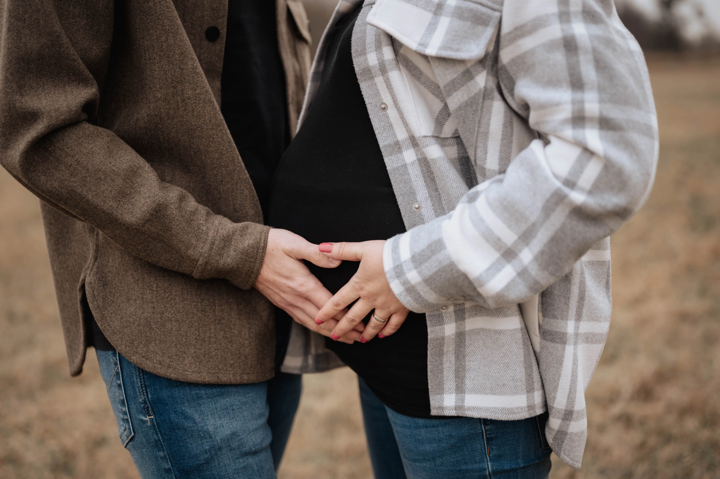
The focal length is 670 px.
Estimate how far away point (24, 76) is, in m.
0.747
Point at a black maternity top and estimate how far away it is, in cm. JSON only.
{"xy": [350, 209], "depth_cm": 82.8}
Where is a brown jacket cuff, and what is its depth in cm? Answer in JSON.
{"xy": [234, 252], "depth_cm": 82.8}
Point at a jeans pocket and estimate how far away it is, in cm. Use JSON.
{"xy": [116, 392], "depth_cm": 85.3}
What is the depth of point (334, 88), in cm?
84.3
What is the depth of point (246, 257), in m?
0.832
